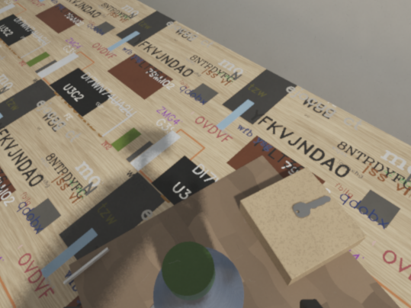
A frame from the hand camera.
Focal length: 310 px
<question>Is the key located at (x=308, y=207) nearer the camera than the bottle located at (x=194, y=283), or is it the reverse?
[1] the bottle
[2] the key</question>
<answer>[1] the bottle</answer>
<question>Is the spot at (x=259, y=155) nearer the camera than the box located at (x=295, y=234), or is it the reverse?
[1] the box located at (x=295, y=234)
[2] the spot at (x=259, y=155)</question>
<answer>[1] the box located at (x=295, y=234)</answer>
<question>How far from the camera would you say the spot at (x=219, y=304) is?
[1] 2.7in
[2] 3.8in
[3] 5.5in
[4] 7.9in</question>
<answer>[4] 7.9in</answer>
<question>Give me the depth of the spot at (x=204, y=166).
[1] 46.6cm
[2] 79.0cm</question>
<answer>[1] 46.6cm</answer>
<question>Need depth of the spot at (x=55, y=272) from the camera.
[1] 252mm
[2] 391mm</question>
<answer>[2] 391mm</answer>
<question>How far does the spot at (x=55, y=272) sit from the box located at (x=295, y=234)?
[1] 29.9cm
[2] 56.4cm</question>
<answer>[1] 29.9cm</answer>
